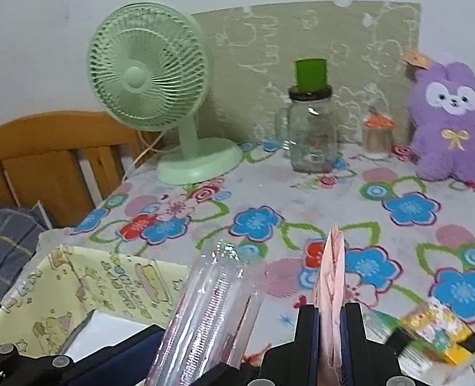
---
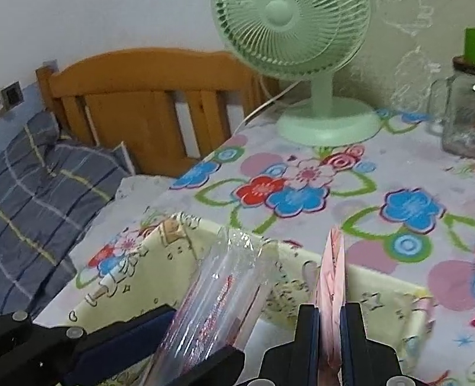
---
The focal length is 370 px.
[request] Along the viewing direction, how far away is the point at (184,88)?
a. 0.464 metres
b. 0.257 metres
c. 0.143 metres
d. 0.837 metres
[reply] d
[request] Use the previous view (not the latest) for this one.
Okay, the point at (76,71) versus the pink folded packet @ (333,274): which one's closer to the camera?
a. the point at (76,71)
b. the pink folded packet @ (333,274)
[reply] b
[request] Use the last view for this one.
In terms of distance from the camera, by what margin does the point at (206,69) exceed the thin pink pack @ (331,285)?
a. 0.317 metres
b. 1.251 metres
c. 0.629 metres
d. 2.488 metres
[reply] c
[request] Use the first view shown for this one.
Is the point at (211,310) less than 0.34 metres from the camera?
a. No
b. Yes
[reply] b
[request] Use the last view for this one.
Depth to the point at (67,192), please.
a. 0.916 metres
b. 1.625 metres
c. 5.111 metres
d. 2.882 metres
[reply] a
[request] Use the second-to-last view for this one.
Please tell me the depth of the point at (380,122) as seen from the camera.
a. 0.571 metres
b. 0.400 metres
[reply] a
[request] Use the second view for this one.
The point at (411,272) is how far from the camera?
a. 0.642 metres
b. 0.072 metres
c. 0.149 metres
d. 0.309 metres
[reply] d
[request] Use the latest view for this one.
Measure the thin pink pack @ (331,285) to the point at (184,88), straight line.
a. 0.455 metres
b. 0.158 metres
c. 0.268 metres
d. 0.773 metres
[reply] d
